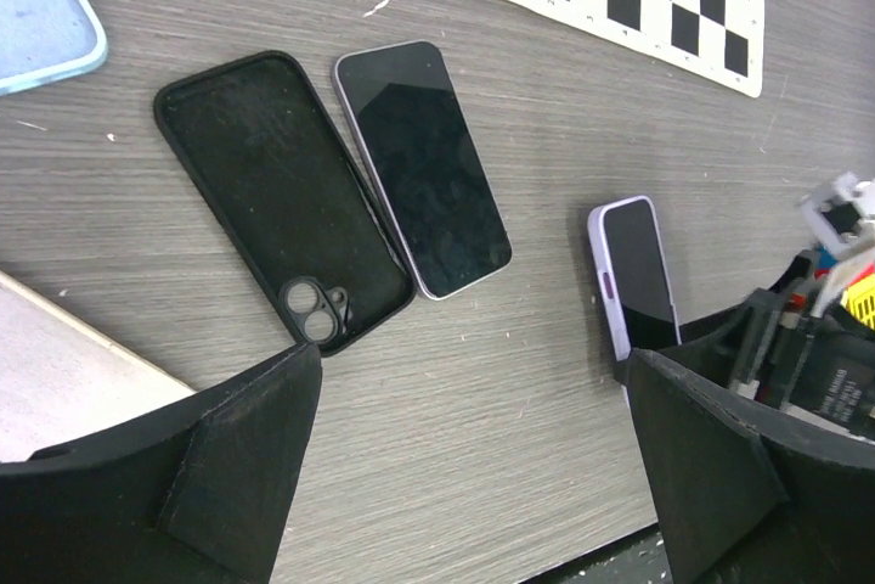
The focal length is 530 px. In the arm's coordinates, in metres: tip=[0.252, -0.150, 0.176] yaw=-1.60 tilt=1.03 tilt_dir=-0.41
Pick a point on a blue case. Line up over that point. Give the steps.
Blue case: pixel (35, 39)
Going straight down, the gripper lands at: (316, 339)
Gap right in the image: about -0.122 m
Gap up in the image: about 0.128 m
Image right, in the arm's axes = (cos(yaw), sin(yaw)) = (cos(-1.60), sin(-1.60)) = (-0.029, -1.000)
Image up, in the arm's axes = (-sin(yaw), cos(yaw)) = (1.000, -0.029)
Move = gap right * image right + gap up * image up = -0.122 * (-0.029, -1.000) + 0.128 * (1.000, -0.029) = (0.132, 0.118) m
Goal = tip + move = (0.252, -0.150) + (0.132, 0.118) = (0.384, -0.032) m
Distance to move = sqrt(0.132^2 + 0.118^2) = 0.177 m
Lined up before moving (within 0.02 m)? 0.177 >= 0.02, so no
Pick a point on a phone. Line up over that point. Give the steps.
Phone: pixel (393, 82)
Going straight down, the gripper lands at: (316, 339)
Gap right in the image: about 0.039 m
Gap up in the image: about 0.148 m
Image right, in the arm's axes = (cos(yaw), sin(yaw)) = (cos(-1.60), sin(-1.60)) = (-0.029, -1.000)
Image up, in the arm's axes = (-sin(yaw), cos(yaw)) = (1.000, -0.029)
Move = gap right * image right + gap up * image up = 0.039 * (-0.029, -1.000) + 0.148 * (1.000, -0.029) = (0.147, -0.043) m
Goal = tip + move = (0.252, -0.150) + (0.147, -0.043) = (0.399, -0.193) m
Distance to move = sqrt(0.147^2 + (-0.043)^2) = 0.153 m
Lined up before moving (within 0.02 m)? 0.153 >= 0.02, so no
